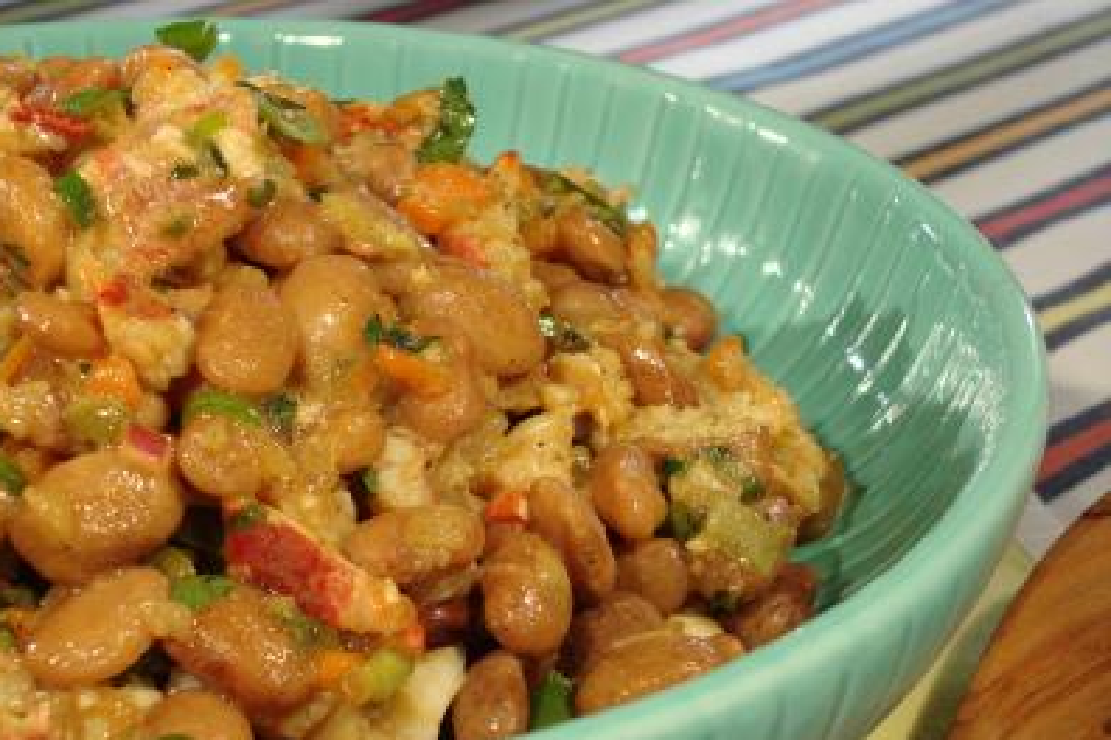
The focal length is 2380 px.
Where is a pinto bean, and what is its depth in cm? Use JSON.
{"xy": [96, 514], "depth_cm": 21.0}
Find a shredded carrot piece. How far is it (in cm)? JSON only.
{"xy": [444, 197], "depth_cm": 25.0}
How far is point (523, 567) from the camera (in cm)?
21.8
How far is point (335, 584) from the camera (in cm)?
21.5
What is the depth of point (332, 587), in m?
0.215
